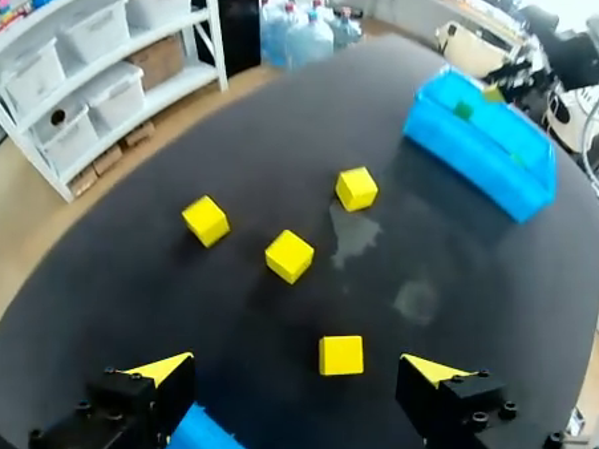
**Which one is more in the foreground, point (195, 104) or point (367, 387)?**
It looks like point (367, 387) is nearer.

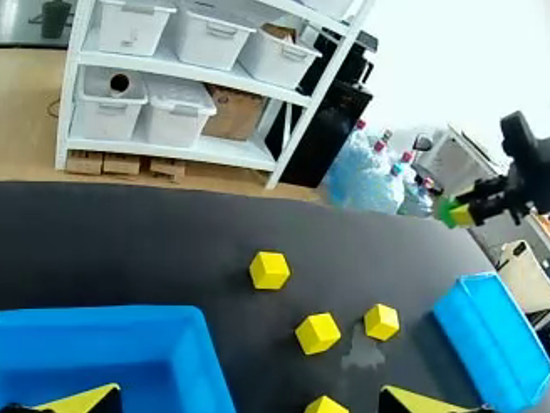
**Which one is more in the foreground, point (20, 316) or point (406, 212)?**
It looks like point (20, 316) is nearer.

